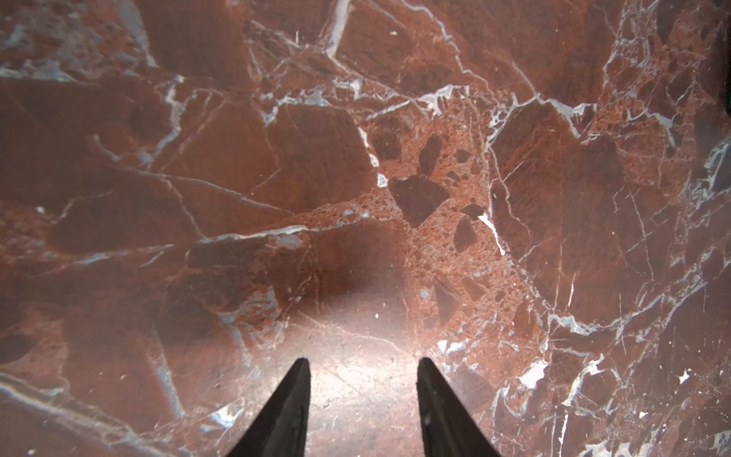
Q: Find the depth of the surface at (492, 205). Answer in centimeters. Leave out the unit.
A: 14.0
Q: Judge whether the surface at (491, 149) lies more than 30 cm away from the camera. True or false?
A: false
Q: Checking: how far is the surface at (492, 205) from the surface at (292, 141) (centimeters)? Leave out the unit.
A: 10.7
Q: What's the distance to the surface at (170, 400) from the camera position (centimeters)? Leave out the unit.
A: 10.6
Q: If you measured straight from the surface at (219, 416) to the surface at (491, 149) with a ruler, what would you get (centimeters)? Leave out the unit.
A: 17.7
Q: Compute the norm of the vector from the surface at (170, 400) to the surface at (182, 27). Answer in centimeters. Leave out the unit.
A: 13.8
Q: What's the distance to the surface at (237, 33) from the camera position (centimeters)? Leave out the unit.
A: 10.1
